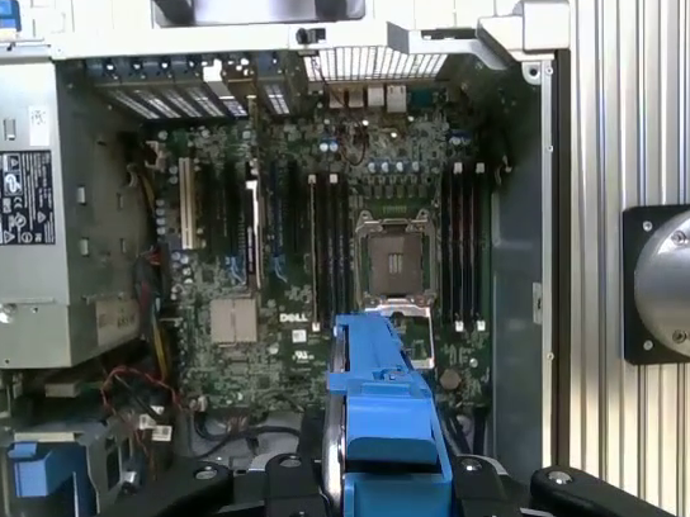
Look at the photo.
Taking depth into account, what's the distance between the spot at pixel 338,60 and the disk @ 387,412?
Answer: About 31.2 cm
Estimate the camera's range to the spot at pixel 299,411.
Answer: About 48.7 cm
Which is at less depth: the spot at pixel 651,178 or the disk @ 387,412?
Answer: The disk @ 387,412
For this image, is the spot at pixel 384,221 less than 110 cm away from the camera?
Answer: Yes
